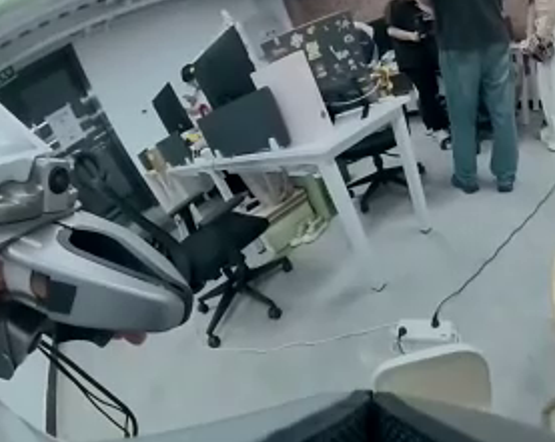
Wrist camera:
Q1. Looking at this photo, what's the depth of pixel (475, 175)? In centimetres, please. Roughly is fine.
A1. 162 centimetres

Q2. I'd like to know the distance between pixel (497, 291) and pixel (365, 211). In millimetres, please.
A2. 1187 millimetres

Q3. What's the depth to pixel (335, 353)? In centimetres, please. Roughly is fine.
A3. 120 centimetres

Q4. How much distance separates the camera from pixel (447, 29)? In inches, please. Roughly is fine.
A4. 48 inches

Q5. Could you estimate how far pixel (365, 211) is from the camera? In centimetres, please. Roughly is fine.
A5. 209 centimetres

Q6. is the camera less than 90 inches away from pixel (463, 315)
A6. yes

